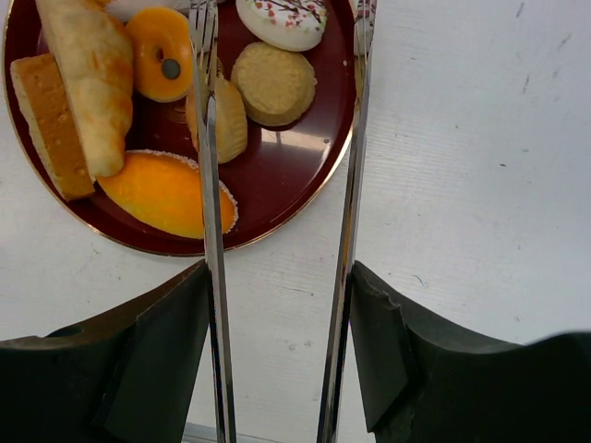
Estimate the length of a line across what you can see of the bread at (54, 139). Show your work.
Real span ~ 10.6 cm
Edge pixels: (29, 57), (72, 199)
Span in the image = sqrt((72 - 29)**2 + (199 - 57)**2) = 148 px
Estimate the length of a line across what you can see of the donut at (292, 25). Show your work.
Real span ~ 5.8 cm
Edge pixels: (246, 25), (325, 25)
Span in the image = 325 - 246 = 79 px
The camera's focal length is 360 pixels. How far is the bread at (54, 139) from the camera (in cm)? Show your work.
Distance = focal length * real span / span in the image = 360 * 10.6 / 148 = 25.8 cm
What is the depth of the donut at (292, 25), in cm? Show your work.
Distance = focal length * real span / span in the image = 360 * 5.8 / 79 = 26.4 cm
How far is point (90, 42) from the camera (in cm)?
23.0
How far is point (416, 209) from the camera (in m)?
0.320
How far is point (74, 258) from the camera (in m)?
0.348
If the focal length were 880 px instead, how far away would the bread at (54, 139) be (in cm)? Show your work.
Distance = focal length * real span / span in the image = 880 * 10.6 / 148 = 63.0 cm
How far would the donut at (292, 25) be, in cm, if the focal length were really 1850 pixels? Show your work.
Distance = focal length * real span / span in the image = 1850 * 5.8 / 79 = 135.8 cm
